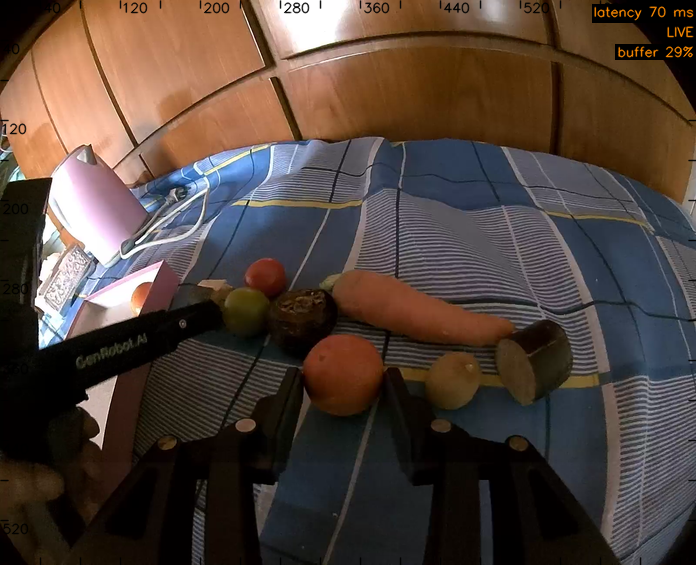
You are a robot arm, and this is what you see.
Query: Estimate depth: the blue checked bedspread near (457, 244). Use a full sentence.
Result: The blue checked bedspread near (457, 244) sits 173 millimetres from the camera.
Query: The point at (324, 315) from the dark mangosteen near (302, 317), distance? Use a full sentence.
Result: The dark mangosteen near (302, 317) lies at a distance from the point at (324, 315) of about 12 millimetres.
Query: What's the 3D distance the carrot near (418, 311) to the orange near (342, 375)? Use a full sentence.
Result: The direct distance between the carrot near (418, 311) and the orange near (342, 375) works out to 54 millimetres.
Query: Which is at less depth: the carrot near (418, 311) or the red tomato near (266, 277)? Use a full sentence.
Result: Checking the carrot near (418, 311) against the red tomato near (266, 277), the one with less depth is the carrot.
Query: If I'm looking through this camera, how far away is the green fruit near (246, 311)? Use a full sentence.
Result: The z-distance from the camera to the green fruit near (246, 311) is 158 millimetres.
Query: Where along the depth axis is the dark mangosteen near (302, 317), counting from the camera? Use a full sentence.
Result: Measured from the camera, the dark mangosteen near (302, 317) is 148 millimetres away.
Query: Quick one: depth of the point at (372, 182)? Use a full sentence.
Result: In camera coordinates, the point at (372, 182) has a depth of 230 millimetres.
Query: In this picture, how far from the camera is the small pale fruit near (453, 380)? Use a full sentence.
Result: The range from the camera to the small pale fruit near (453, 380) is 106 millimetres.
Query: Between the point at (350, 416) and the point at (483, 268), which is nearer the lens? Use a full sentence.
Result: Comparing the point at (483, 268) and the point at (350, 416), the smaller distance from the camera belongs to the point at (350, 416).
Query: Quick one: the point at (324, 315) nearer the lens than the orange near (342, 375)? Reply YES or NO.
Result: NO
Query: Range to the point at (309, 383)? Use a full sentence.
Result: In camera coordinates, the point at (309, 383) has a depth of 114 millimetres.
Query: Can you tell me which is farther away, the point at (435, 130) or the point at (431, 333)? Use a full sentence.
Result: Between the point at (435, 130) and the point at (431, 333), the one lying at greater depth is the point at (435, 130).
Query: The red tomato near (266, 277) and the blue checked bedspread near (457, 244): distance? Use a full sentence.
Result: From the red tomato near (266, 277) to the blue checked bedspread near (457, 244) it is 136 millimetres.
